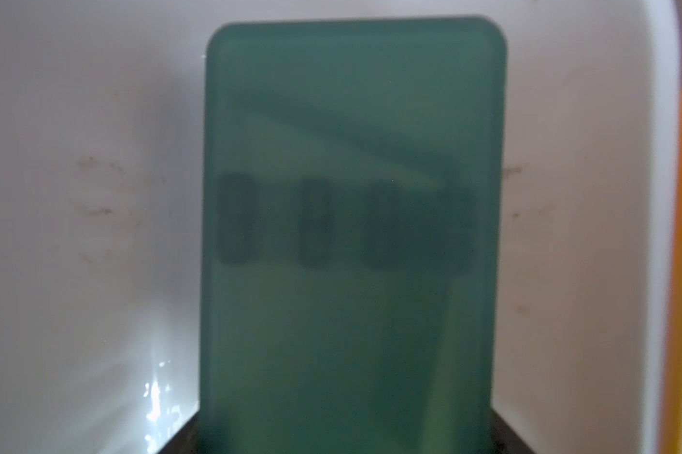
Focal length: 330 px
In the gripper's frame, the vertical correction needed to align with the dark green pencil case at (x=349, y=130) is 8 centimetres up.
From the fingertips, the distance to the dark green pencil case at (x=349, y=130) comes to 8 centimetres.
